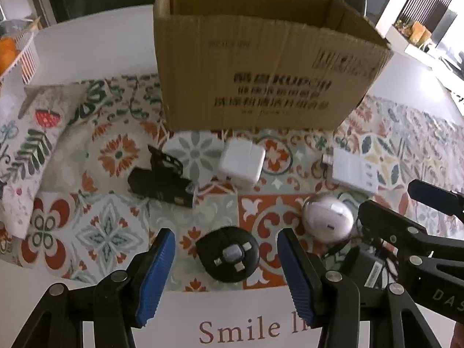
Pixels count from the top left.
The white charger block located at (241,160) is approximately 43 millimeters in width.
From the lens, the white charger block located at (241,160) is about 228 millimeters away.
